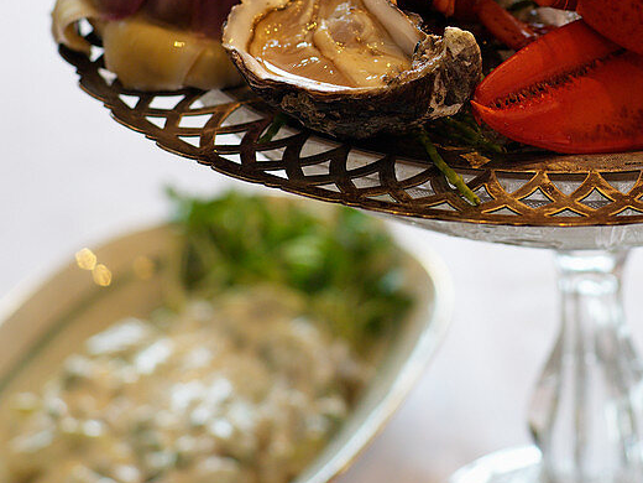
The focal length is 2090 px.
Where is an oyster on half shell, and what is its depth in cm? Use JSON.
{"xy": [346, 48], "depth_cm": 63.8}
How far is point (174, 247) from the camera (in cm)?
95.3
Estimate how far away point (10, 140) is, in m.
1.119
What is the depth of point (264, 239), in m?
0.958
